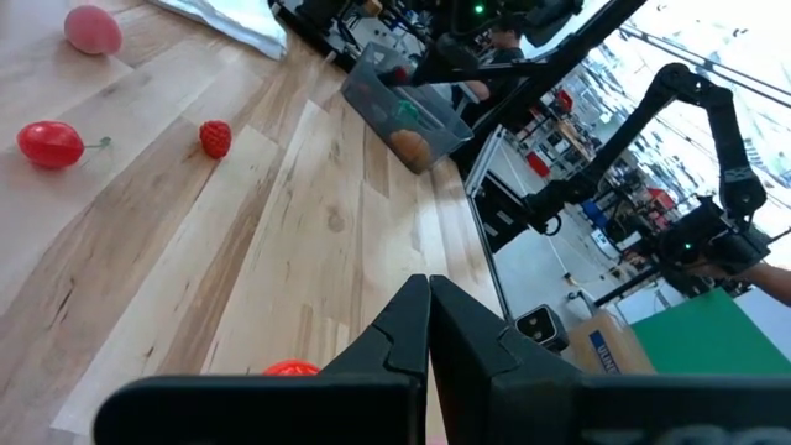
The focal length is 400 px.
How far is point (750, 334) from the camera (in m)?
2.325
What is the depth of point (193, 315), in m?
0.216
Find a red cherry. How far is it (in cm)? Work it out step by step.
Location: (47, 140)
Edge pixels: (51, 121), (51, 167)
Size in the image = 167 − 121 = 46 px
Physical size ≈ 2.4 cm
Distance from the camera = focal length × physical size ÷ size in the image = 400 × 2.4 ÷ 46 = 20.9 cm
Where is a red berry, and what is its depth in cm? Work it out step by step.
Location: (215, 130)
Edge pixels: (215, 120), (215, 158)
Size in the image = 158 − 120 = 38 px
Physical size ≈ 2.9 cm
Distance from the camera = focal length × physical size ÷ size in the image = 400 × 2.9 ÷ 38 = 30.5 cm
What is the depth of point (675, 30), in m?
4.105
